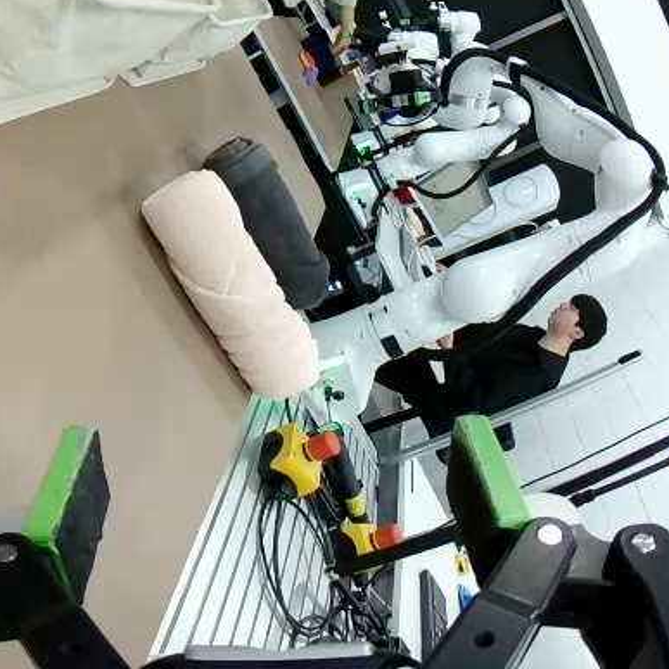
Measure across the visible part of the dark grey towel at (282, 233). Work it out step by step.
Actual span ≈ 20.5 cm
Edges: (225, 144), (324, 298)
Span in pixels = √((324 − 225)² + (298 − 144)²) = 183 px
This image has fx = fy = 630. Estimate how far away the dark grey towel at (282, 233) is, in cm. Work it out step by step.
Distance = focal length × actual span / span in pixels = 630 × 20.5 / 183 = 70.6 cm
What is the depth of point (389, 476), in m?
1.275
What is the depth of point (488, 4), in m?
4.138
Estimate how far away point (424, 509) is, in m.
1.294
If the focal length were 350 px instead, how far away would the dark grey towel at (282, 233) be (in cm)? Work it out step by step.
Distance = focal length × actual span / span in pixels = 350 × 20.5 / 183 = 39.2 cm
